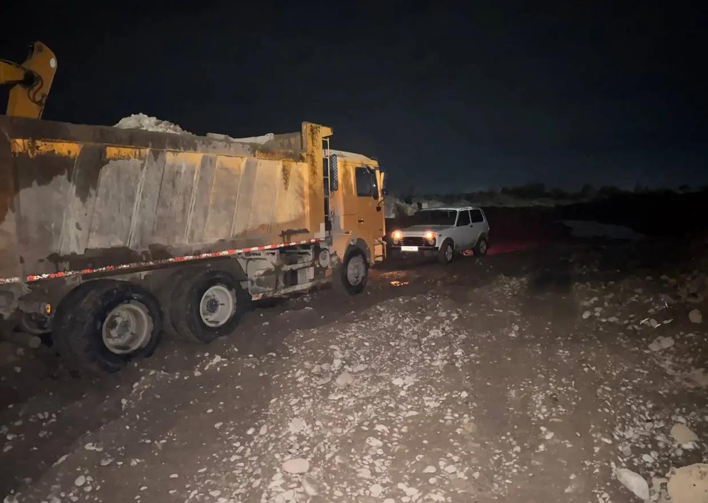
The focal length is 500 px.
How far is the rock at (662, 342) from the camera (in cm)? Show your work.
Edges: (648, 346), (673, 339)
True span ≈ 32.7 cm
Apparent span = √((673 - 648)² + (346 - 339)²) = 26 px
Depth = focal length · true span / apparent span = 500 · 32.7 / 26 = 628.8 cm
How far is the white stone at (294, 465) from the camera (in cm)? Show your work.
Edges: (282, 465), (309, 465)
True span ≈ 22.2 cm
Apparent span = 309 - 282 = 27 px
Depth = focal length · true span / apparent span = 500 · 22.2 / 27 = 411.1 cm
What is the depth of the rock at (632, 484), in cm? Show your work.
Edges: (616, 469), (650, 496)
True span ≈ 33.9 cm
Apparent span = √((650 - 616)² + (496 - 469)²) = 43 px
Depth = focal length · true span / apparent span = 500 · 33.9 / 43 = 394.2 cm
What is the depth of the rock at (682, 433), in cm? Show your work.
Edges: (674, 424), (694, 442)
True span ≈ 24.2 cm
Apparent span = √((694 - 674)² + (442 - 424)²) = 27 px
Depth = focal length · true span / apparent span = 500 · 24.2 / 27 = 448.1 cm
